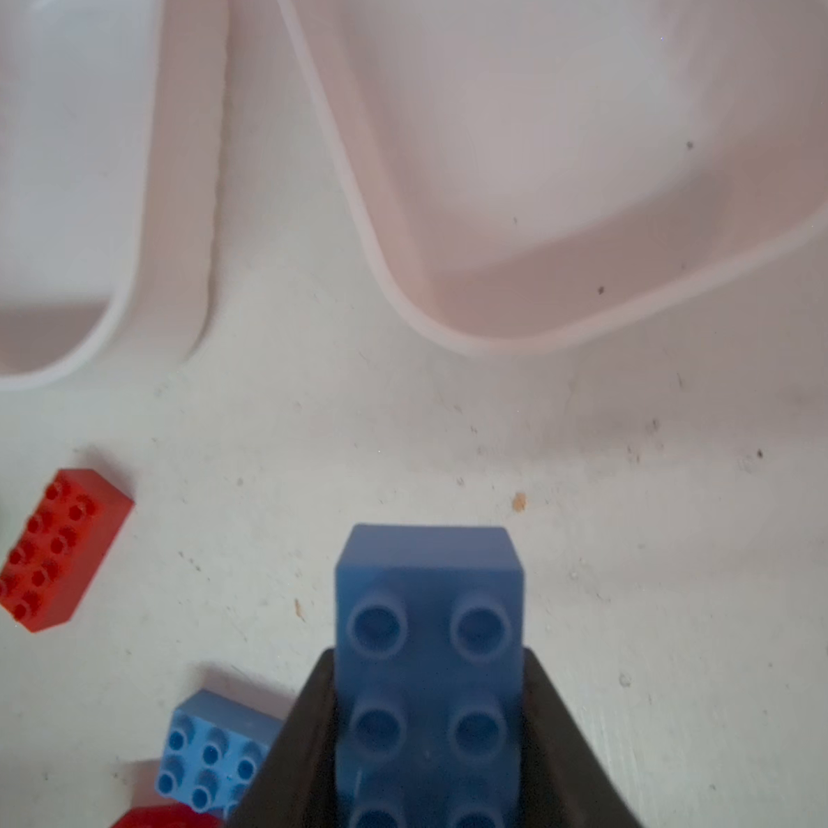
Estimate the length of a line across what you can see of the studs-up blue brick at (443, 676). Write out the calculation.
Real size ~ 3.1 cm
Edge pixels: (334, 676), (521, 677)
Size in the image = sqrt((521 - 334)**2 + (677 - 676)**2) = 187 px
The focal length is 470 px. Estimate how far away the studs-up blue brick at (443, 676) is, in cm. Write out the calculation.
Distance = focal length * real size / size in the image = 470 * 3.1 / 187 = 7.8 cm
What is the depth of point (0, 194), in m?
0.263
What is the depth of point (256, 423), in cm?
22.9
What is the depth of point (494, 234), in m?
0.216
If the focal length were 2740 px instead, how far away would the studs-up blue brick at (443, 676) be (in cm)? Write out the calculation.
Distance = focal length * real size / size in the image = 2740 * 3.1 / 187 = 45.4 cm
